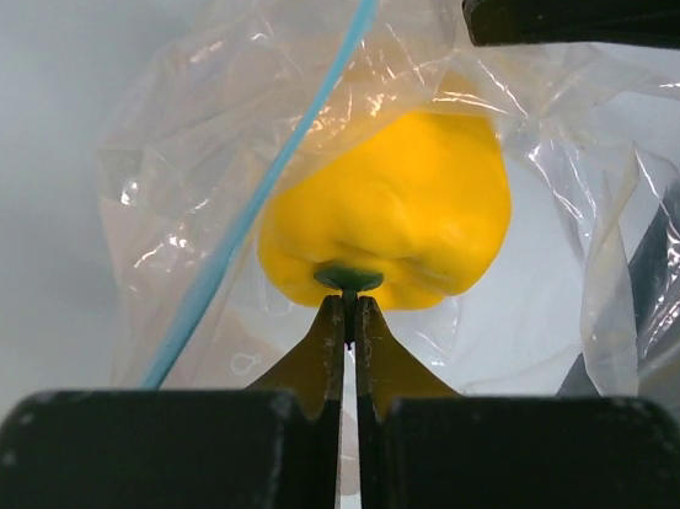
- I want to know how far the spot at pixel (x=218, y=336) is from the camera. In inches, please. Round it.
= 10
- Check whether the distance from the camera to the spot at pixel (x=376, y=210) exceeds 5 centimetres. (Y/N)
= Y
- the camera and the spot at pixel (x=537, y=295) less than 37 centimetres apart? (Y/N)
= Y
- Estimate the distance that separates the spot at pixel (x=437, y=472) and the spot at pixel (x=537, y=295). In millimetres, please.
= 285
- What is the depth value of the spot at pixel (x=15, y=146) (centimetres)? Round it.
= 22
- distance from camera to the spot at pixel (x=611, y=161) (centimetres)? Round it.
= 29
